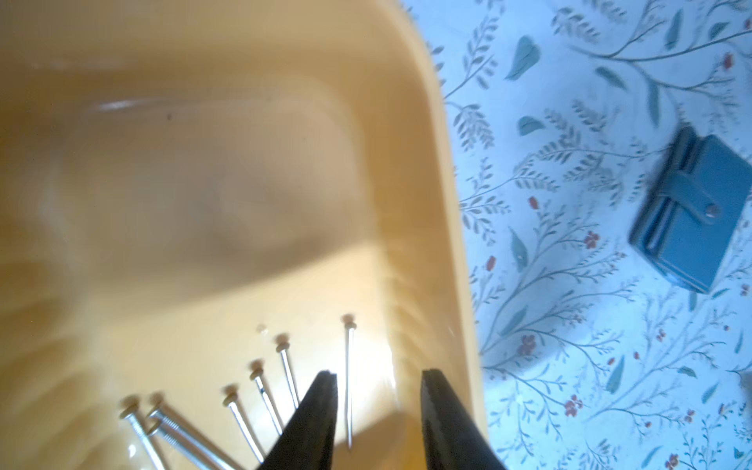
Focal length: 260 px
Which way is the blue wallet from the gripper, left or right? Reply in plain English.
I'm going with right.

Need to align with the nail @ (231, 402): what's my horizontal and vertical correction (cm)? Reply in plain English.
Translate 7.3 cm to the left and 4.2 cm down.

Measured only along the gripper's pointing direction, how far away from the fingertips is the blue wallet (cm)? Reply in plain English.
Approximately 12.4 cm.

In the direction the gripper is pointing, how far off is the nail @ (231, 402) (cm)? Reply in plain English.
The nail @ (231, 402): 2.0 cm.

